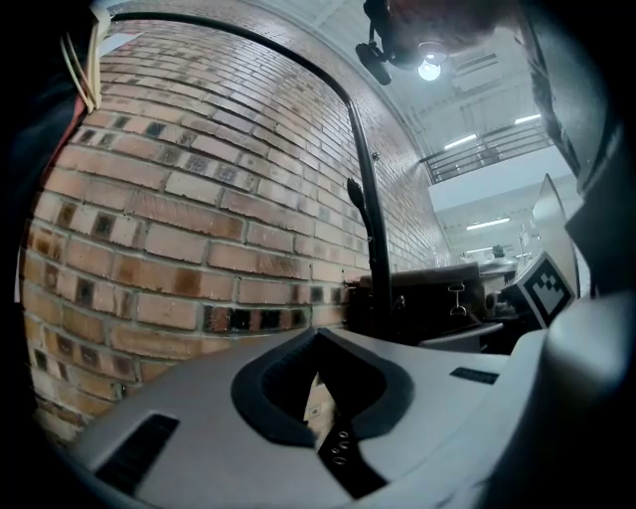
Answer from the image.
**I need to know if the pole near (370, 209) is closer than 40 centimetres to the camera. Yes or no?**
yes

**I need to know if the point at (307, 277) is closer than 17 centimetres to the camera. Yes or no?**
no

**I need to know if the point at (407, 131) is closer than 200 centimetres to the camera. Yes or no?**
no

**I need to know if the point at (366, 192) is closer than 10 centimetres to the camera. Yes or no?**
no

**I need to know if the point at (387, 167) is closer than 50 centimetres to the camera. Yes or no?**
no

